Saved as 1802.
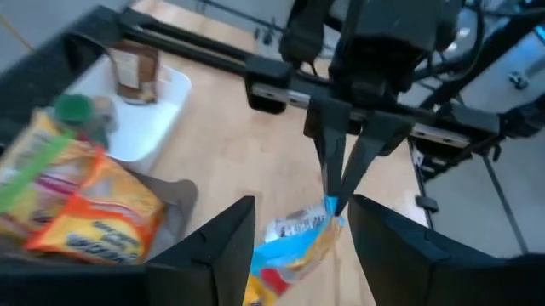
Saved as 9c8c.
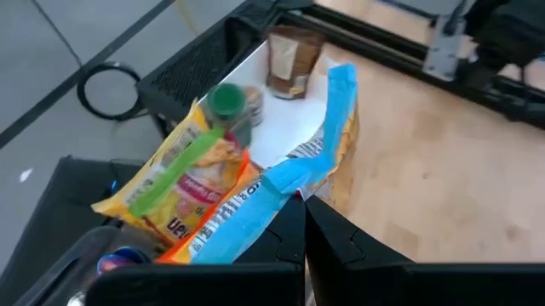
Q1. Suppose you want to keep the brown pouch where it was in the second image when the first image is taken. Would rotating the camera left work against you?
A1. no

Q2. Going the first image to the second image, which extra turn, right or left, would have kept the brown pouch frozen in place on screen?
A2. right

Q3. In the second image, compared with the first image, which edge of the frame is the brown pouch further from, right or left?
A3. left

